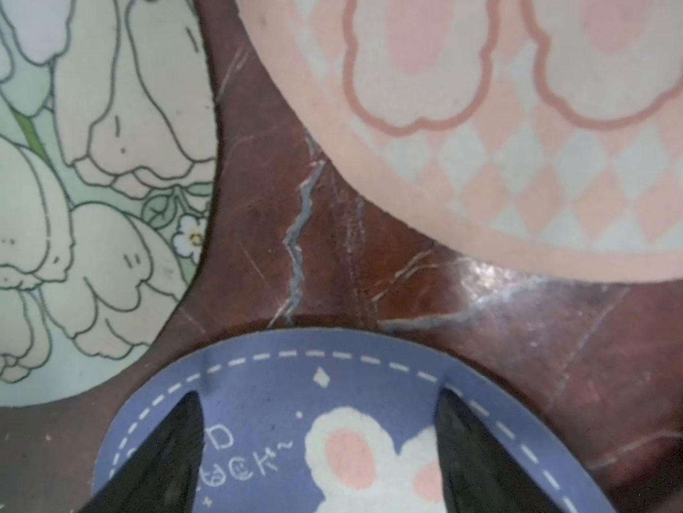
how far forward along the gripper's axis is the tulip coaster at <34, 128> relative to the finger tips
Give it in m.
Still 0.028 m.
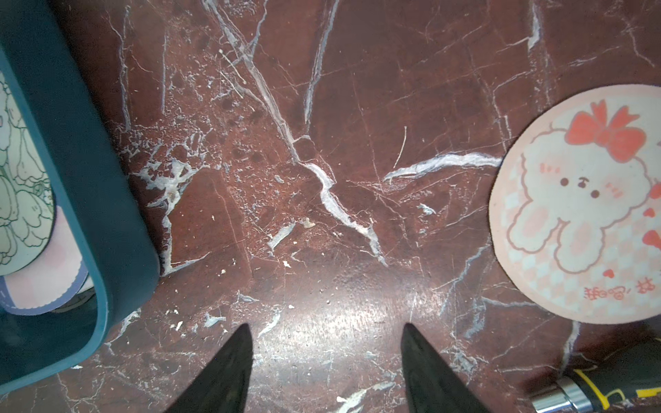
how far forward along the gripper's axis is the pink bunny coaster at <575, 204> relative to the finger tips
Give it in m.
Still 0.107 m.
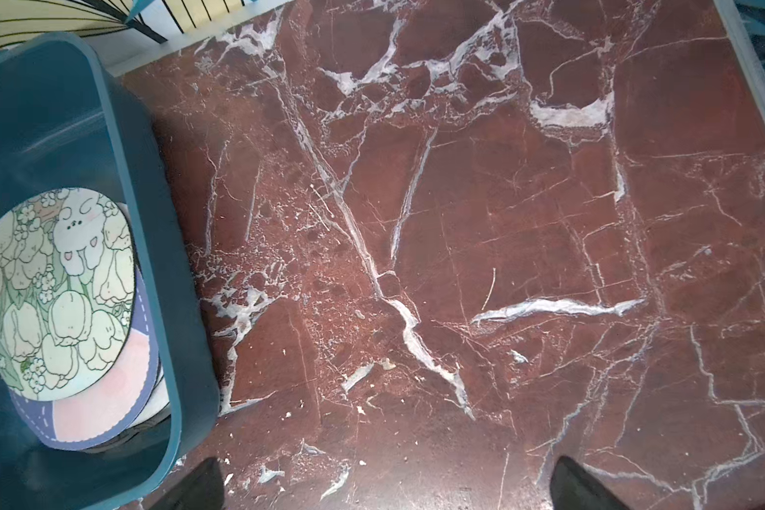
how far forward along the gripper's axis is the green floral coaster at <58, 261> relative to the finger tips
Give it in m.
Still 0.206 m.
